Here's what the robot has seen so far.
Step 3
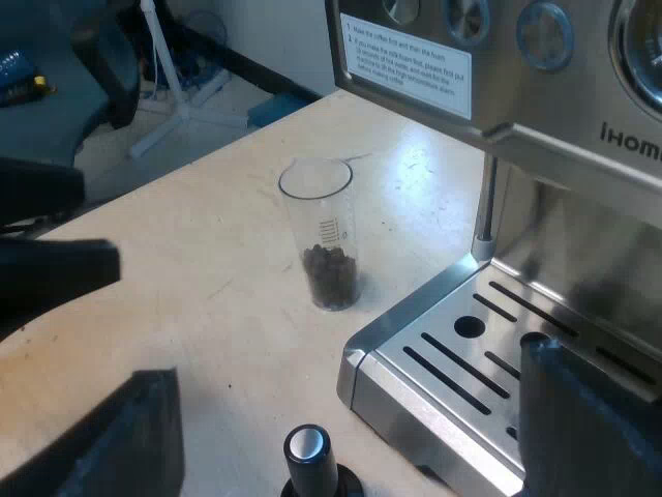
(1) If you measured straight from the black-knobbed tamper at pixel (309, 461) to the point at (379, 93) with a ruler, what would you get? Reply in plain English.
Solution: I'd say 184 millimeters.
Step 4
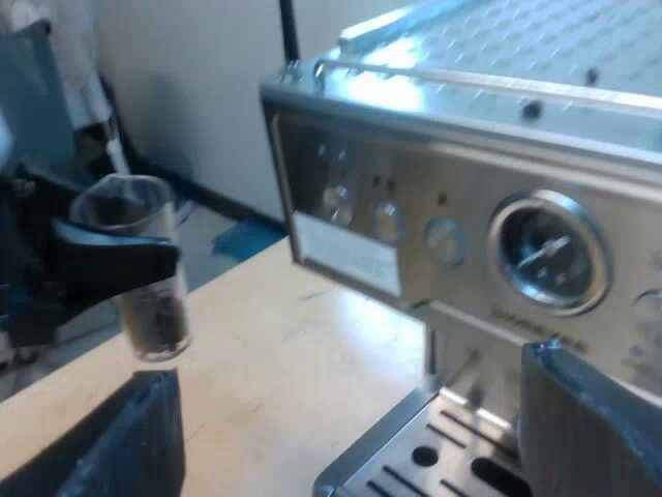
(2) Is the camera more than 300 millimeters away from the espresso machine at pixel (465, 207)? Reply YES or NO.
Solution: NO
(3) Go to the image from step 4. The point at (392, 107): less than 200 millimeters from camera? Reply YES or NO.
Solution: NO
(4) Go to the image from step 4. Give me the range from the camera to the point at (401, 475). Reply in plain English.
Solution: Somewhere near 426 millimeters.
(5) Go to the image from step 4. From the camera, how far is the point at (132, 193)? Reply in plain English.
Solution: Roughly 381 millimeters.
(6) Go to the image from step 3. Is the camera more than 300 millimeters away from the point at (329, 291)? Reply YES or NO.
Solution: YES
